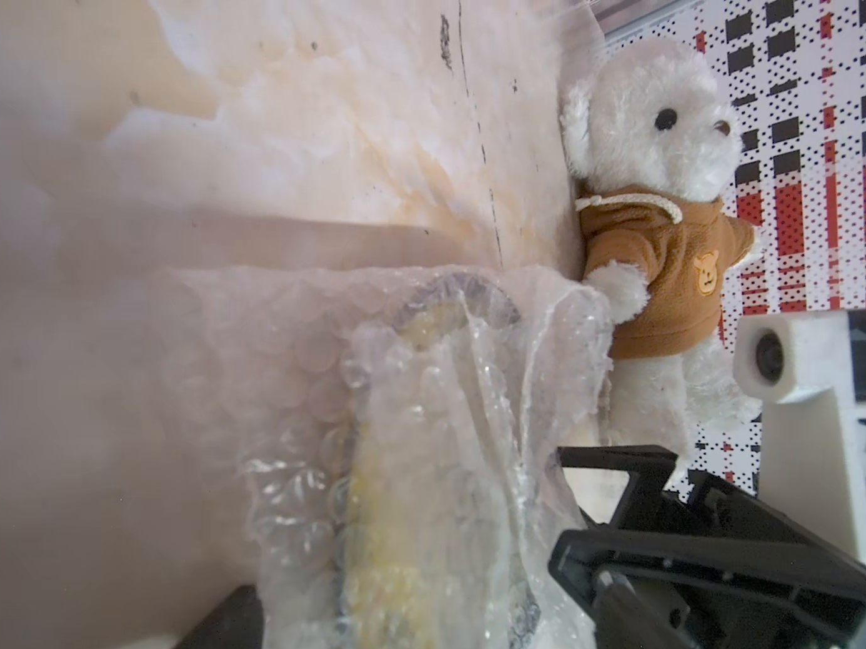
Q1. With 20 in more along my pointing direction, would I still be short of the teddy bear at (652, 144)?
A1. No.

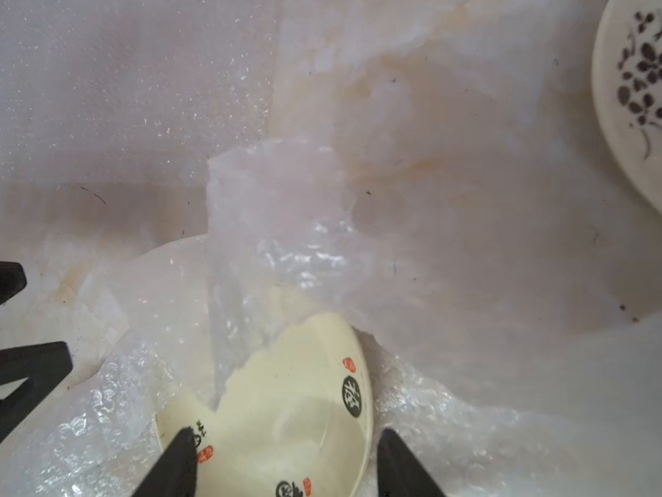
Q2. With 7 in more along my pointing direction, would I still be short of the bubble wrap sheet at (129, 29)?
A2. Yes.

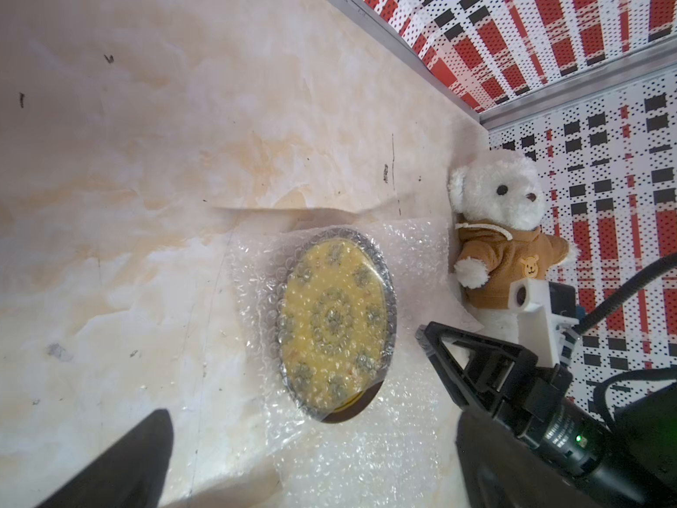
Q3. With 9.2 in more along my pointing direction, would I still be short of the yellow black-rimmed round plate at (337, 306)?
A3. No.

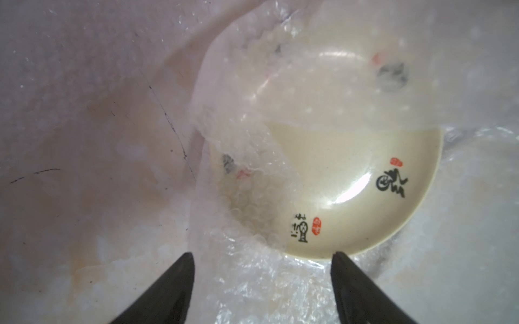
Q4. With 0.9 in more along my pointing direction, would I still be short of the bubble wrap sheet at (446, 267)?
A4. Yes.

